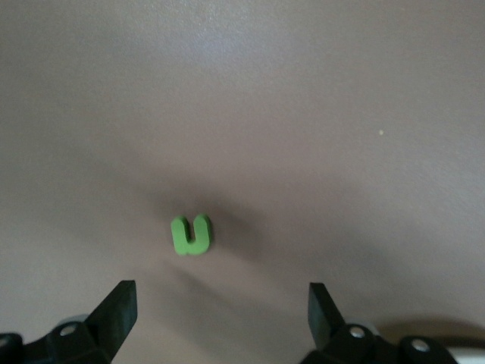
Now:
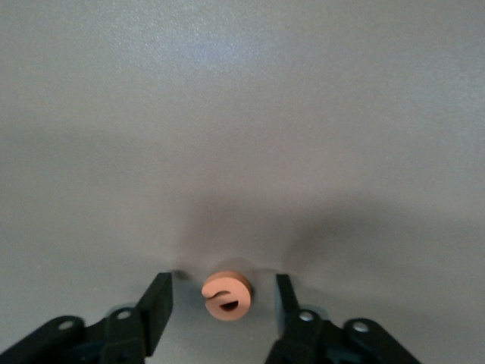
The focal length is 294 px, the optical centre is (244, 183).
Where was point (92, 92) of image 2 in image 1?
[12, 216]
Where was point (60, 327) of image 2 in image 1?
on the gripper
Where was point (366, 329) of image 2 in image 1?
on the gripper
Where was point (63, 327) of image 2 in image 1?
on the gripper
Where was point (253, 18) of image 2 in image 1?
[137, 213]
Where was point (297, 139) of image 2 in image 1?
[147, 297]
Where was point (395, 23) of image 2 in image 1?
[231, 252]
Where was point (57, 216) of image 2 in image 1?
out of view
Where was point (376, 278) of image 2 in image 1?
out of view
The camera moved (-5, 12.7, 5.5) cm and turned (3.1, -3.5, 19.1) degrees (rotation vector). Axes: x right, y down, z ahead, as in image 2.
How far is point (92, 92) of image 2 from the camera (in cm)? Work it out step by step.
Match in image 1: (12, 216)
Lens distortion: small
Without the rotation = (12, 216) rotated by (-3.1, 3.5, -19.1) degrees = (62, 300)
Parallax in y = 300 - 92 = 208 px
Pixels from centre = 300 - 183 = 117 px
Depth = (focal length * move down - pixels from centre * move ahead) / parallax = (294 * 12.7 - 117 * 5.5) / 208 = (3733.8 - 643.5) / 208 = 3090.3 / 208 = 14.9 cm
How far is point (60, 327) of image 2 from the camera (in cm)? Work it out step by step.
Match in image 1: it moves with the camera, so can't triangulate
Depth by eye ≈ 10.4 cm
